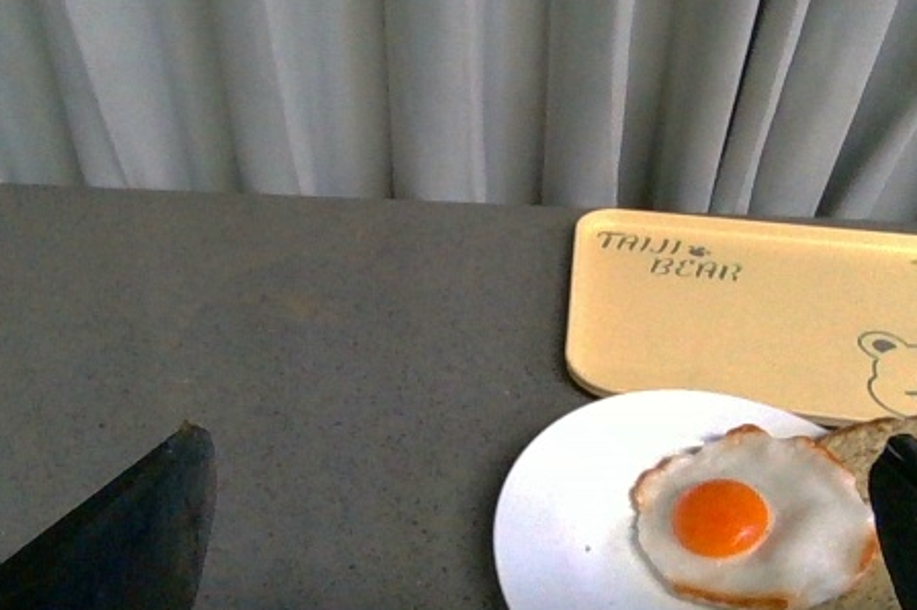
Operator: Which way in the onboard image, up or down, gets the tool pointing at the plate seen at (608, 598)?
Robot: down
Operator: What's the distance from my viewpoint to the plate seen at (608, 598)? Report lengths in centimetres. Leave out the unit.
Robot: 36.3
Operator: Does the end effector need a leftward or rightward shift to align with the plate seen at (608, 598)?
Robot: right
